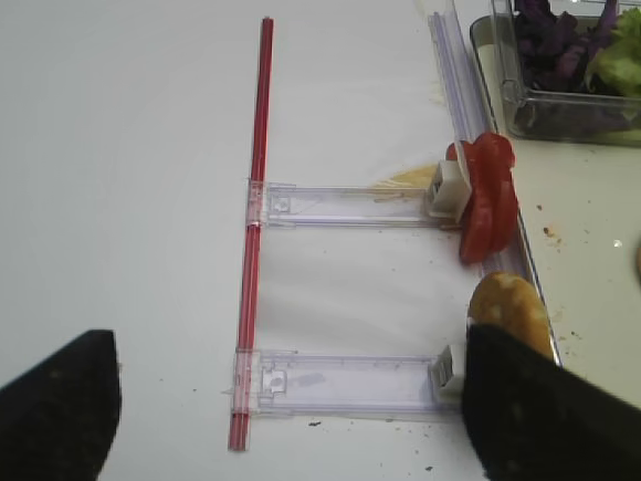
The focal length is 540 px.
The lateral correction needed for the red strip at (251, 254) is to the left.
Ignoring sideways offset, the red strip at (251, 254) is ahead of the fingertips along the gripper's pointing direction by 0.245 metres.
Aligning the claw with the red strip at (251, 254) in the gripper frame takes 0.024 metres left and 0.077 metres down.
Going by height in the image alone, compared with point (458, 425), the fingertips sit higher.
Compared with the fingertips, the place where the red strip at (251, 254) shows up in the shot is higher.
